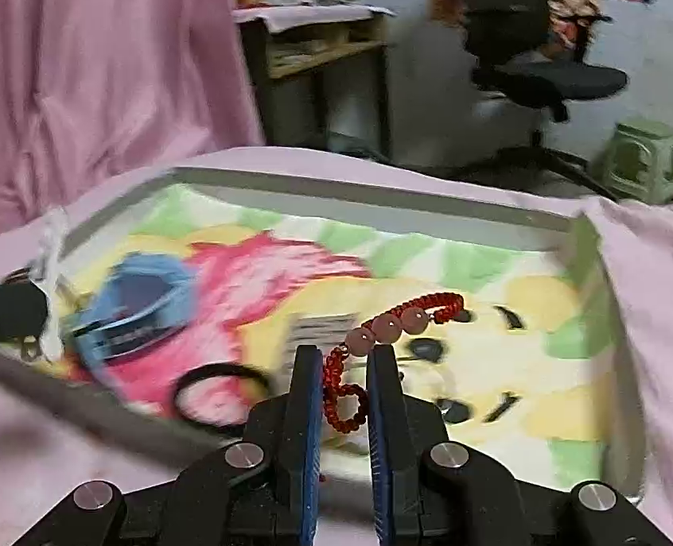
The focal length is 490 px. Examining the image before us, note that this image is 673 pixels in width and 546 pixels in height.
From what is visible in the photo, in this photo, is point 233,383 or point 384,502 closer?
point 384,502

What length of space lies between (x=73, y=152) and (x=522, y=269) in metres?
0.750

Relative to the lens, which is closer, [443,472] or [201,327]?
[443,472]

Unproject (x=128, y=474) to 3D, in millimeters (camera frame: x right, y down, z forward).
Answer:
(-93, 93, 193)

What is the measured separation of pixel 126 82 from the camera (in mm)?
845

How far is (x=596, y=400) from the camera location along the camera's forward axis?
213 millimetres

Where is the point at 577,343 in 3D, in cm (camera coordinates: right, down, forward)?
(13.7, 4.2, 25.3)

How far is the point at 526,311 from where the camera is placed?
0.941ft

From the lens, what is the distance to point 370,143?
210.6cm

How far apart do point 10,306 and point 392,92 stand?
203.6cm

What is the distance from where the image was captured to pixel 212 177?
0.406 metres

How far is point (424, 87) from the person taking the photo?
75.60 inches

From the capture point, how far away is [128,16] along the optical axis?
32.96 inches

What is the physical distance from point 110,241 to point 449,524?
0.343m

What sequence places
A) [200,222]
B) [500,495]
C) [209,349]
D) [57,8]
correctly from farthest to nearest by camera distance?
[57,8] → [200,222] → [209,349] → [500,495]

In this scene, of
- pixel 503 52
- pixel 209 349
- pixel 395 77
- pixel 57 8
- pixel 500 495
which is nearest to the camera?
pixel 500 495

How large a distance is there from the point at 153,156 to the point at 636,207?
787 mm

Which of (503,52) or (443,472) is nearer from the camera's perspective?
(443,472)

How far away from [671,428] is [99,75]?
38.81 inches

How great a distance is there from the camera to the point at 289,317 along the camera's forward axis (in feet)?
0.943

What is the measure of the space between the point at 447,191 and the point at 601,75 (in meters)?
1.291

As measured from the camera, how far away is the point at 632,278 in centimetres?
31.4

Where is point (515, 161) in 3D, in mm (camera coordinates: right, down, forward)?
(694, -423, 1771)
